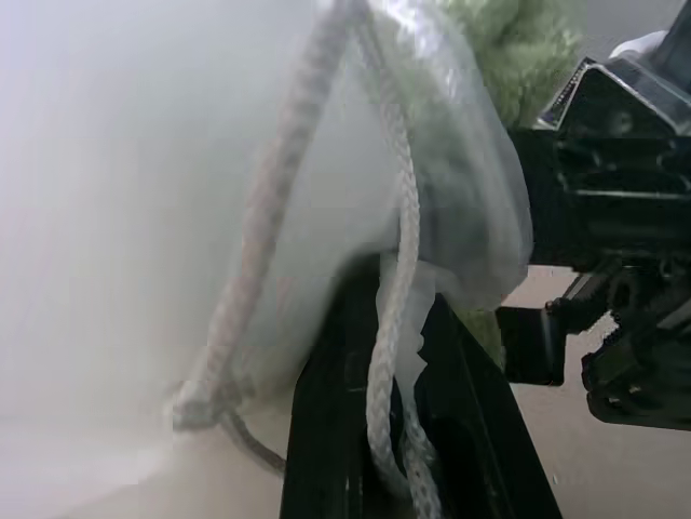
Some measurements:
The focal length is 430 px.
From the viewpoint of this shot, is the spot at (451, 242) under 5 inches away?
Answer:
Yes
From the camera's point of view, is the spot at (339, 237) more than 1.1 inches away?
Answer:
Yes
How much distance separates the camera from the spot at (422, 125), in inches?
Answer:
The depth is 3.0 inches.
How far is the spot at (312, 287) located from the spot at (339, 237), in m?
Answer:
Around 0.009 meters.
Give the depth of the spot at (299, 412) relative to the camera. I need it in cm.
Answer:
6.1 centimeters or so.
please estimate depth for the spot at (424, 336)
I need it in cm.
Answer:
Somewhere near 6.5 centimeters.
